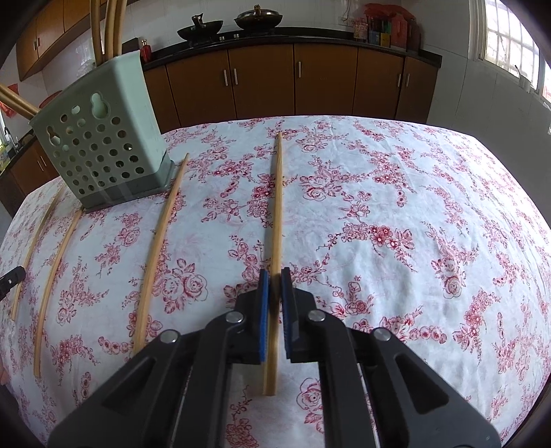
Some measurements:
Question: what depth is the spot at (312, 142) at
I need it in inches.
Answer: 9.4 inches from the camera.

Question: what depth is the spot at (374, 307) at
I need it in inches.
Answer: 4.4 inches from the camera.

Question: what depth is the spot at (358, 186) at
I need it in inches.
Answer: 7.3 inches from the camera.

